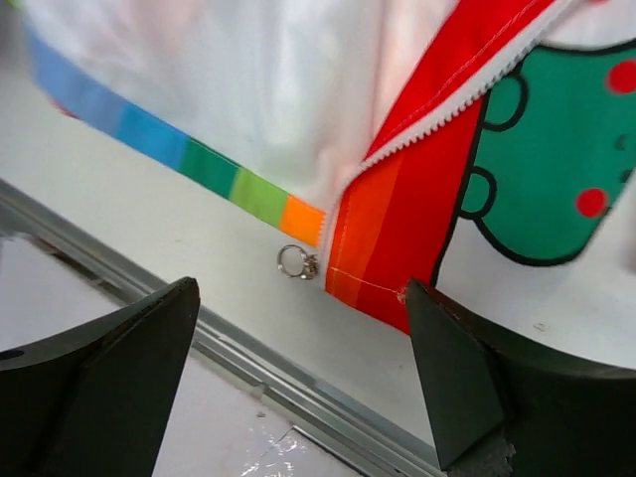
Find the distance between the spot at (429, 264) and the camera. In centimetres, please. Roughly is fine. 19 centimetres, roughly.
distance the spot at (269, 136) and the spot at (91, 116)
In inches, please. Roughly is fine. It's about 3 inches.
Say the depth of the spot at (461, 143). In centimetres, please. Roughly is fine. Roughly 17 centimetres from the viewpoint.
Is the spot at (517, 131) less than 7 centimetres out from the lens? nope
